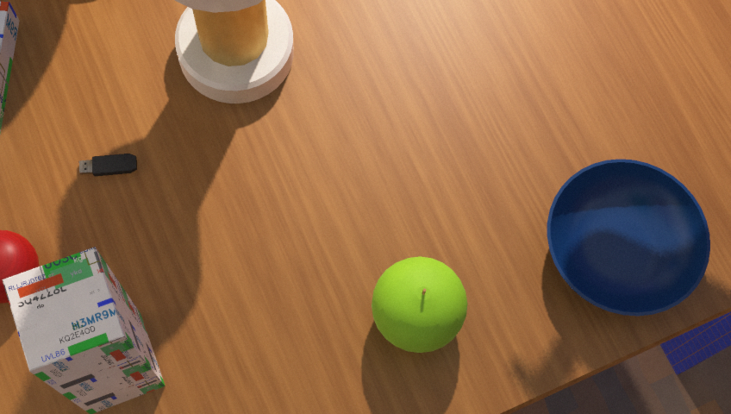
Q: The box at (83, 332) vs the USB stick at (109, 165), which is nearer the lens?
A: the box
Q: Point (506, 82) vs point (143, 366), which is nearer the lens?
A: point (143, 366)
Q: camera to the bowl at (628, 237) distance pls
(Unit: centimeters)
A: approx. 95.1 cm
